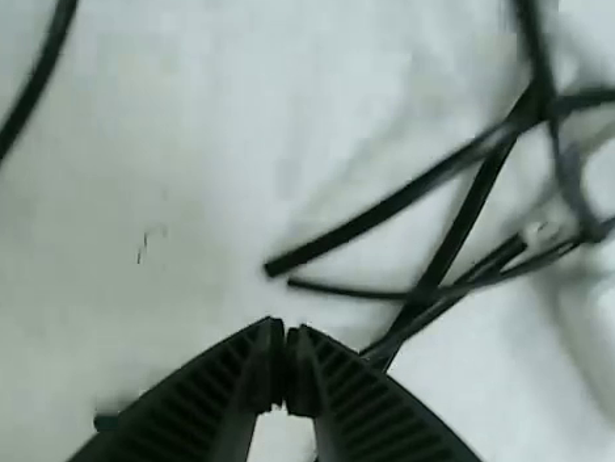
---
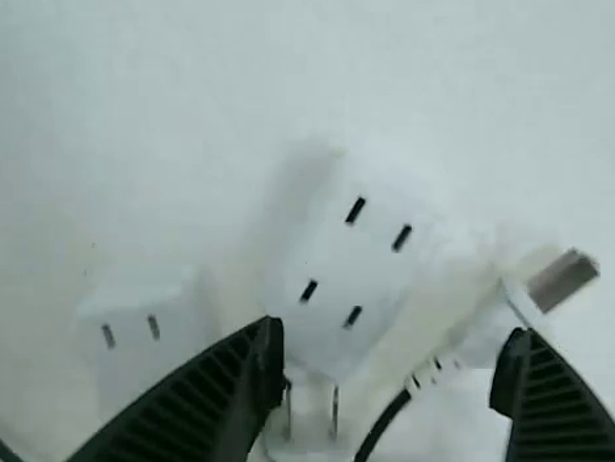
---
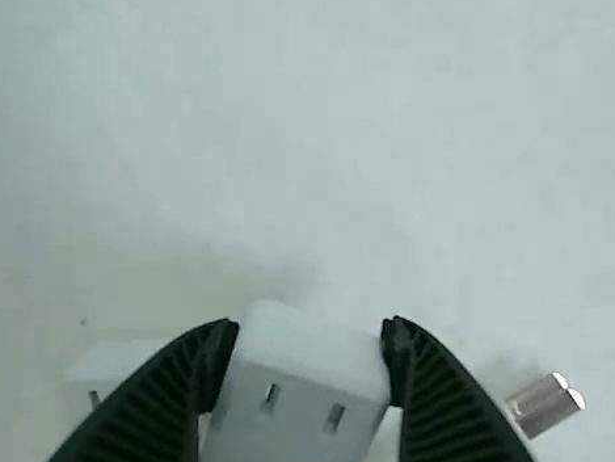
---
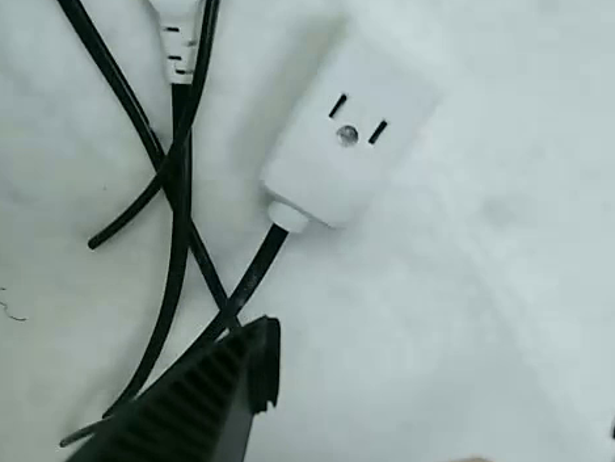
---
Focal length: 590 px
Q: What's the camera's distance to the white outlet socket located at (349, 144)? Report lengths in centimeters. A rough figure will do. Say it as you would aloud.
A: eighteen centimetres
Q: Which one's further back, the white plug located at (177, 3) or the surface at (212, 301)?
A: the surface at (212, 301)
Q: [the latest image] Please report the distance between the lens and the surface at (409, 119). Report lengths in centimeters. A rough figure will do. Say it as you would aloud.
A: eighteen centimetres
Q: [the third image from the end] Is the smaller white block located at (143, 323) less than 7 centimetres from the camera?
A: nope
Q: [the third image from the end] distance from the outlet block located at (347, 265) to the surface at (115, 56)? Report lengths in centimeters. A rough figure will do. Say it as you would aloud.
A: eight centimetres
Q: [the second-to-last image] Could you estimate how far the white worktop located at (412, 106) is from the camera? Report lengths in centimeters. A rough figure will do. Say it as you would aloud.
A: sixteen centimetres
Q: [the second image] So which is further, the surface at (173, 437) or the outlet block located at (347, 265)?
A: the outlet block located at (347, 265)
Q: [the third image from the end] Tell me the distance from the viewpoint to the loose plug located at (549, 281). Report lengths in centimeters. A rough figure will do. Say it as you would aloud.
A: fifteen centimetres
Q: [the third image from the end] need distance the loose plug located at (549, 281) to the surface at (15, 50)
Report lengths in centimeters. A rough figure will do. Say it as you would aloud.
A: sixteen centimetres
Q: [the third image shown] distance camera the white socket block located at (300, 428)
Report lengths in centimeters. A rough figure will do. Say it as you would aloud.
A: twelve centimetres
